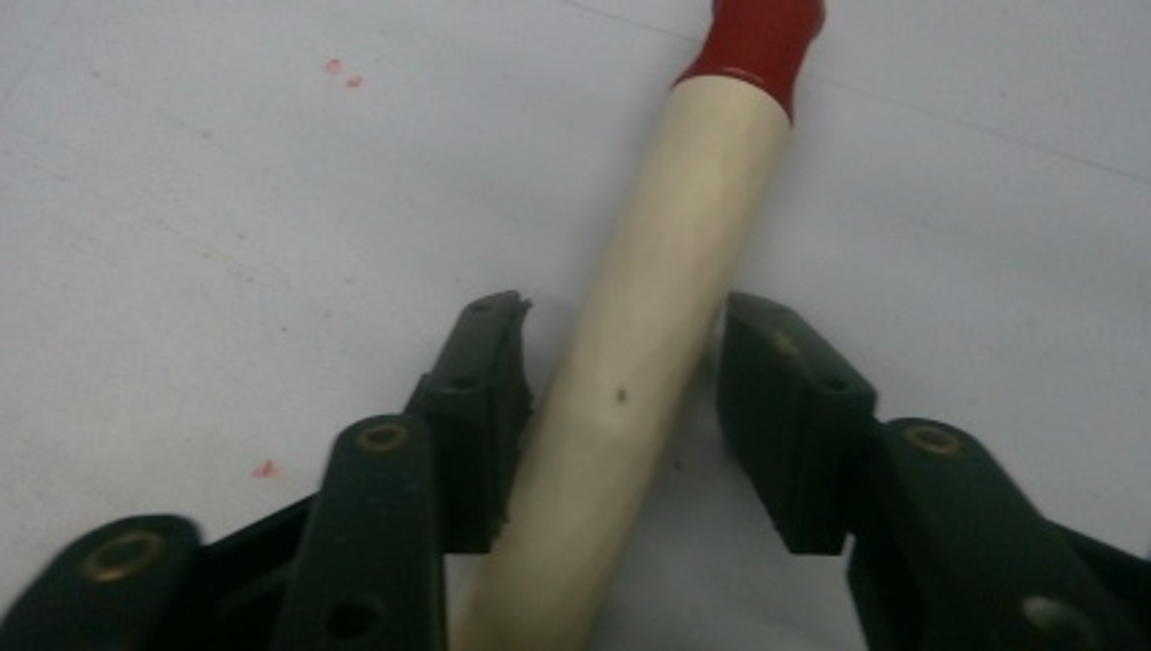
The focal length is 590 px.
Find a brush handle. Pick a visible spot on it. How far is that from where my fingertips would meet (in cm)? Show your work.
Where the fingertips would meet: at (621, 359), depth ~ 11.2 cm
Brush handle: at (652, 337), depth ~ 9.0 cm
Ahead = object depth - fingertip depth = 9.0 - 11.2 = -2.2 cm
Right of the fingertips ~ 0.3 cm
Down from the fingertips ~ -0.5 cm
Total distance = sqrt(ahead**2 + right**2 + down**2) = sqrt((-2.2)**2 + 0.3**2 + (-0.5)**2) = 2.3 cm
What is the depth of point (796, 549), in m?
0.07
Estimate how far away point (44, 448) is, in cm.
10.7
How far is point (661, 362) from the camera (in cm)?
8.8
